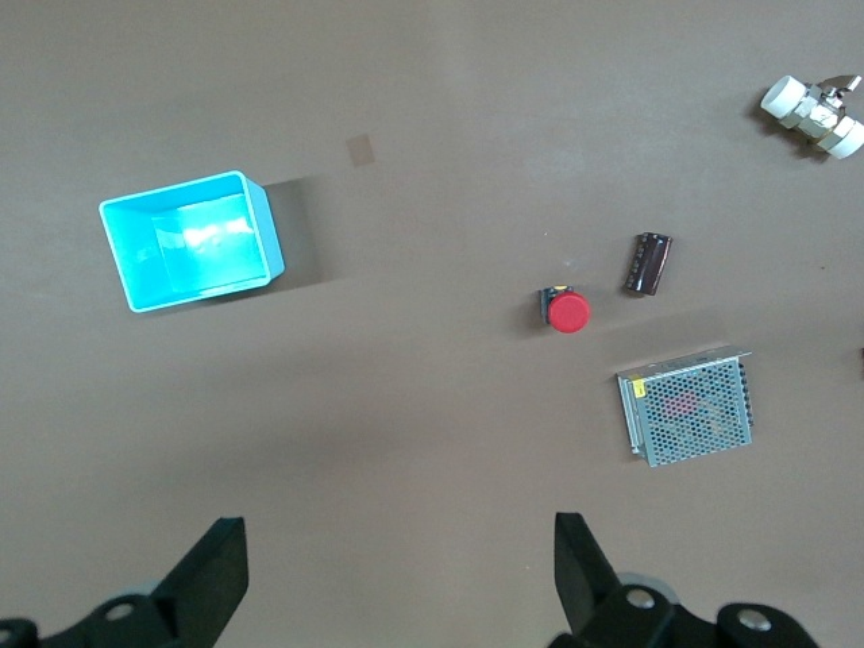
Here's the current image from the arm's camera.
Aiming the tool tip at the red button without moving forward requires 0.134 m right and 0.052 m up.
The red button lies ahead of the gripper tips, along the gripper axis, by 0.333 m.
